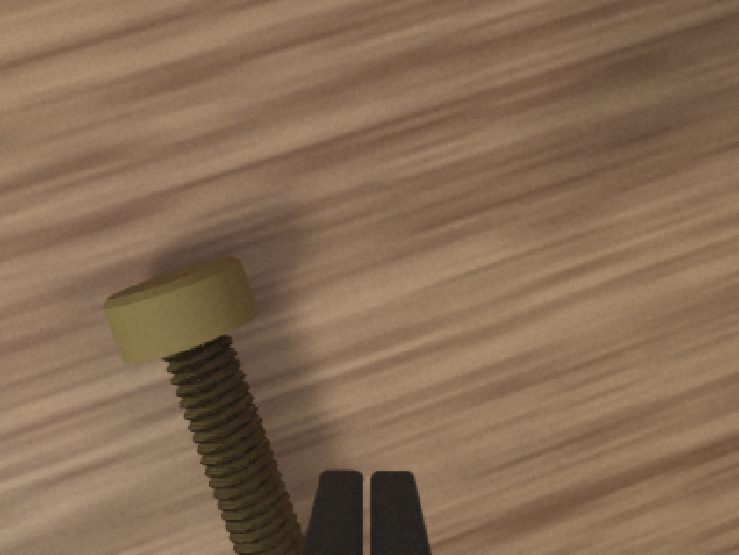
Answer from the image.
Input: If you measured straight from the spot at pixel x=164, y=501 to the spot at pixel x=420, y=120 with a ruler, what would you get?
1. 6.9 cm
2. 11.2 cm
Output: 2
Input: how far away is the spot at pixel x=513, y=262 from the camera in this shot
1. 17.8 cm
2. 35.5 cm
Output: 1
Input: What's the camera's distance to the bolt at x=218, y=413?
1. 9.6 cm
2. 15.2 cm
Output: 2
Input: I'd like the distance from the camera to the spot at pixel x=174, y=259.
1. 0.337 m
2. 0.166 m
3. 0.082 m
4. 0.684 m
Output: 2
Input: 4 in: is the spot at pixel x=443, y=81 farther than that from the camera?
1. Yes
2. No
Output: 1
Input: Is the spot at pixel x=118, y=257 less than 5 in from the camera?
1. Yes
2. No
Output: 2
